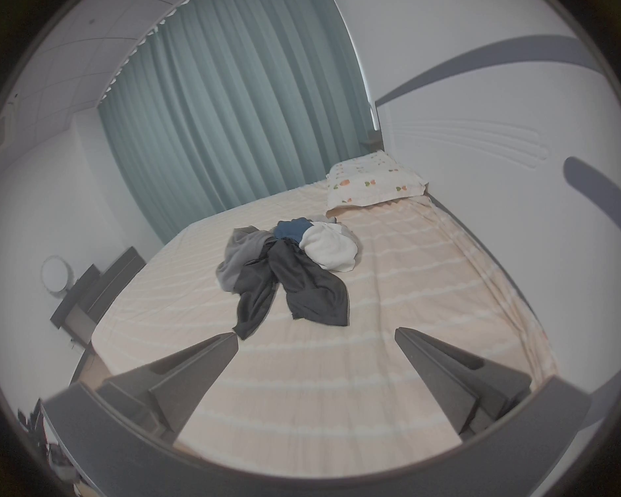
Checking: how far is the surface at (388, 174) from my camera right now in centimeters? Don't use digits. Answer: sixty-four centimetres
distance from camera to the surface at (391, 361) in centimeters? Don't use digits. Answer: twenty-four centimetres
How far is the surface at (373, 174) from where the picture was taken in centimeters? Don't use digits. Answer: sixty-seven centimetres
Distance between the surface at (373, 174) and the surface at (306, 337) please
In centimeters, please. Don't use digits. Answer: sixty-seven centimetres
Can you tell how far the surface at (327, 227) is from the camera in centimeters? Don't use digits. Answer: forty-seven centimetres
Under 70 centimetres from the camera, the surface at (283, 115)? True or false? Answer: false
